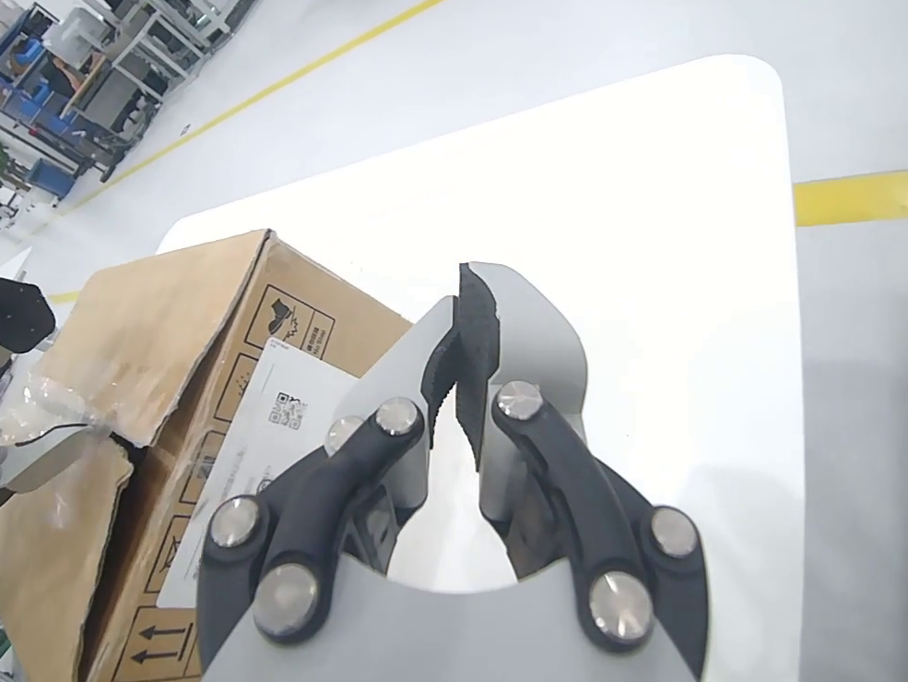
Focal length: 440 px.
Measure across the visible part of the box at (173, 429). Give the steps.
Real size ~ 25.1 cm
Edges: (27, 679), (282, 244)
Apparent size = sqrt((282 - 27)**2 + (679 - 244)**2) = 504 px
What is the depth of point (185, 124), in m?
3.73
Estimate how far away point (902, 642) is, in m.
0.52
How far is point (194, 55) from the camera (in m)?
4.49
